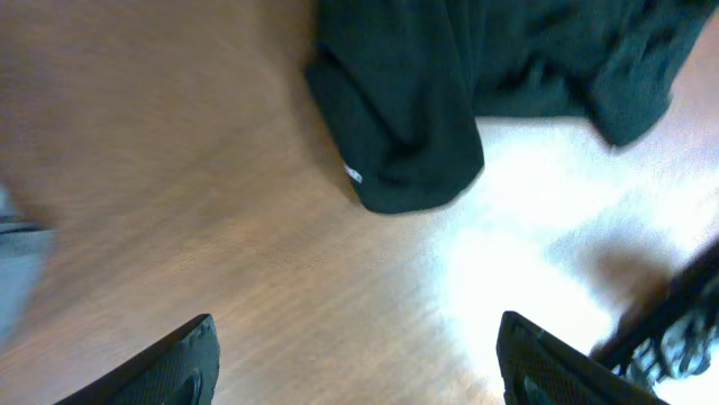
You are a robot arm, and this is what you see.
Looking at the black fabric at <428, 63> and the tiny white logo, the one lying farther from the gripper's fingertips is the black fabric.
The gripper backs away from the grey garment at <26, 240> by moving to the right.
Sliding the grey garment at <26, 240> over to the tiny white logo would move it in the image in this vertical direction: up.
